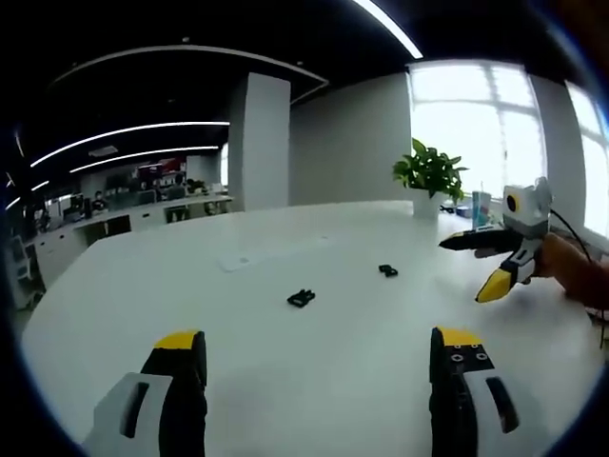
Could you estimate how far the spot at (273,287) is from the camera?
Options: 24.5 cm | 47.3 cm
24.5 cm
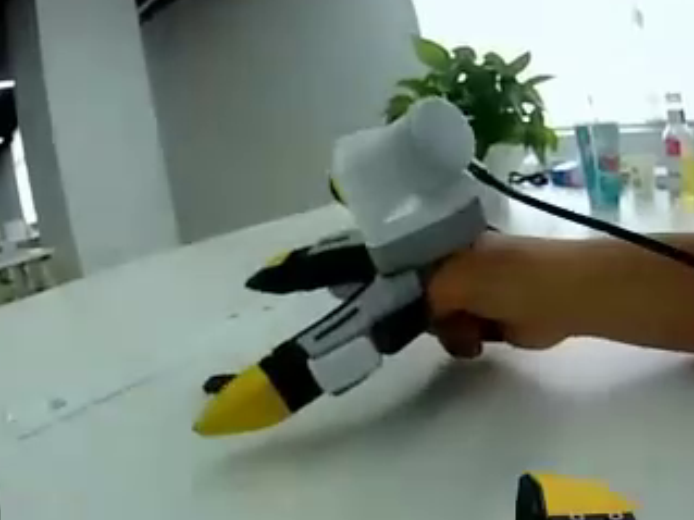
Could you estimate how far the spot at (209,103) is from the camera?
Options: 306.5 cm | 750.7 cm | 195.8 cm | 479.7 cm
306.5 cm
